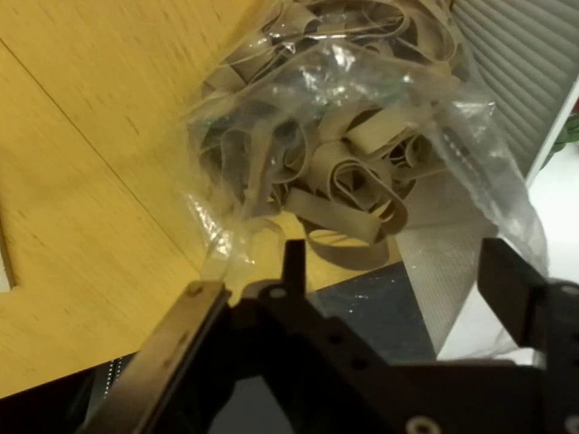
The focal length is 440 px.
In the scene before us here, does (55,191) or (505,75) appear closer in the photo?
(505,75)

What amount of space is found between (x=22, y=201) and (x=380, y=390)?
40.6 cm

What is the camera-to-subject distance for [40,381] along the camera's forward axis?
23.17 inches

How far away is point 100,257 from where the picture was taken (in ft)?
1.477

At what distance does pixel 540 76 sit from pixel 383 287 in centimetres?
34.7

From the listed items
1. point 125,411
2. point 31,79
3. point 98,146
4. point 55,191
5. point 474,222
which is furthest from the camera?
point 55,191

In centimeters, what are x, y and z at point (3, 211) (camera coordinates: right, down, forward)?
(-24.8, -0.4, 40.3)

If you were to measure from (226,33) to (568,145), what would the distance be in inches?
12.75

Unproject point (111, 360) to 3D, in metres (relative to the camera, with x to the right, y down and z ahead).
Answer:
(-0.222, 0.180, 0.573)

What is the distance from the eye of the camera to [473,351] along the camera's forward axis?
1.183 ft

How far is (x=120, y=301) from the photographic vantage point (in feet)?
1.639

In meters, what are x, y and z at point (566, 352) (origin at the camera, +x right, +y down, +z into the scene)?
(0.053, 0.026, 0.082)

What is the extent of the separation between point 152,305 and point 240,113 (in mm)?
372

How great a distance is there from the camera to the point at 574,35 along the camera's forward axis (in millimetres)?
188

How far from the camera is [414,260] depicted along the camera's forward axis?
39.8cm

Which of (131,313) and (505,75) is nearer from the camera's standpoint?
(505,75)

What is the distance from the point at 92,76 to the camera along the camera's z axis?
0.330 meters

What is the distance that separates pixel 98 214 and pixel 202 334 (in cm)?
34.8

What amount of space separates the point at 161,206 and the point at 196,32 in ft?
0.542

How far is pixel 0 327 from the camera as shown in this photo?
1.669ft

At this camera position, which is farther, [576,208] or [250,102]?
[576,208]

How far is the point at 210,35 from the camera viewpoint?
31.8 centimetres

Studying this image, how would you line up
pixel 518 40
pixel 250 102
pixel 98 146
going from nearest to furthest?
1. pixel 250 102
2. pixel 518 40
3. pixel 98 146
